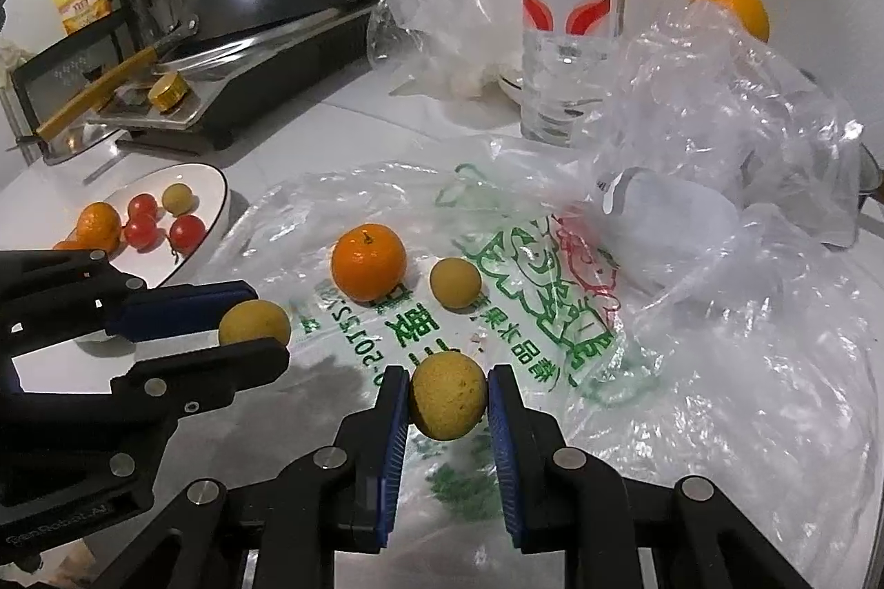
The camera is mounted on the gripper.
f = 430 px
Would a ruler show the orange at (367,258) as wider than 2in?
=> no
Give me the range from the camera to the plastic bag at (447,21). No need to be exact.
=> 11in
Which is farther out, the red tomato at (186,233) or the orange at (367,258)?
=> the red tomato
